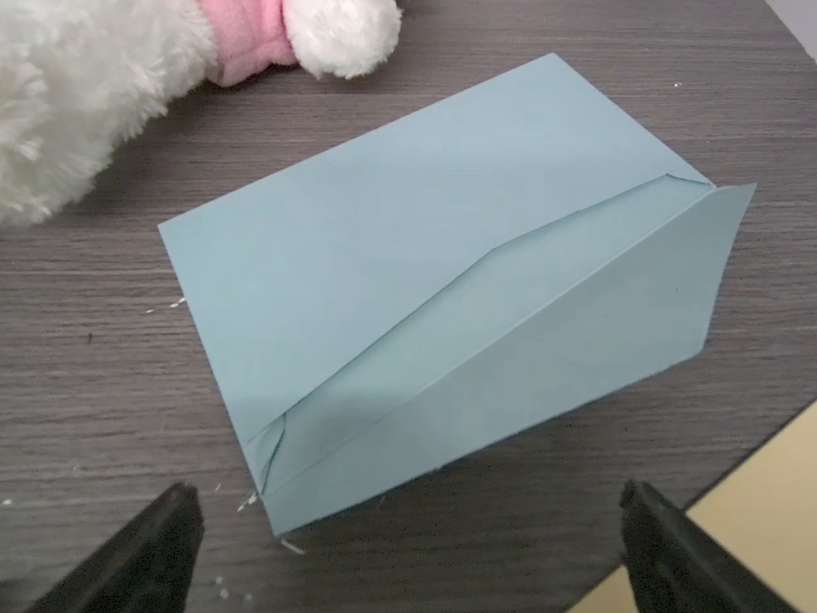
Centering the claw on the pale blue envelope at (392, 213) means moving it 12mm to the left and 22mm up.
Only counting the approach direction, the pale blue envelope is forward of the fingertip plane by 106mm.
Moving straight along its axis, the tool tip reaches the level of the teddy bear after 66mm.
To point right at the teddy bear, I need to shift 111mm to the left and 78mm up.
